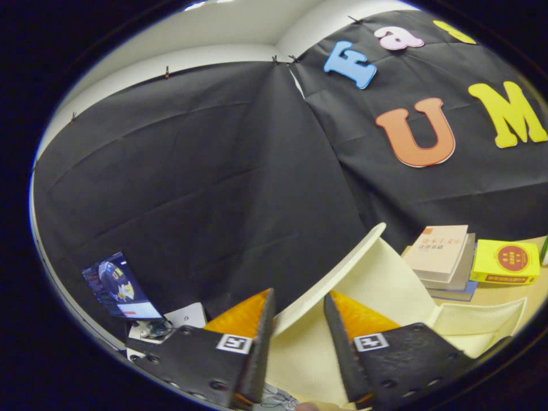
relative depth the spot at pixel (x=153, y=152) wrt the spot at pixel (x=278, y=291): -14.0 cm
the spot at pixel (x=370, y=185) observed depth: 80.4 cm
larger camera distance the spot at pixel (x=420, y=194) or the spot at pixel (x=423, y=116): the spot at pixel (x=420, y=194)
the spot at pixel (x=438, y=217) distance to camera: 54.6 cm
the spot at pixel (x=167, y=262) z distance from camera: 69.3 cm
